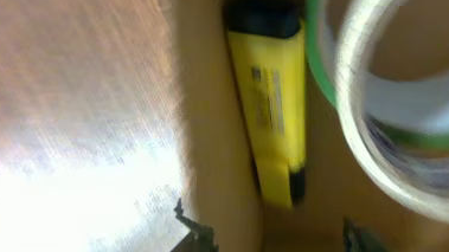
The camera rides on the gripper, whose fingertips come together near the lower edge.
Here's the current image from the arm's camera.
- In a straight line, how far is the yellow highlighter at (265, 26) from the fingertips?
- About 0.077 metres from the yellow highlighter at (265, 26).
